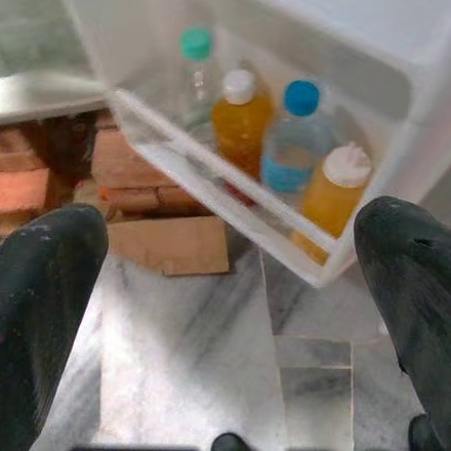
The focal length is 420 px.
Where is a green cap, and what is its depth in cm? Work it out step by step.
Location: (195, 41)
Opposite edges: (179, 44), (211, 44)
Size in pixels = 211 − 179 = 32 px
True size ≈ 3.1 cm
Distance from the camera = focal length × true size ÷ size in pixels = 420 × 3.1 ÷ 32 = 40.7 cm
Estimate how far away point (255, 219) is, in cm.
50.9
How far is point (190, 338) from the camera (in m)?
0.761
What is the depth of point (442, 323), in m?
0.067
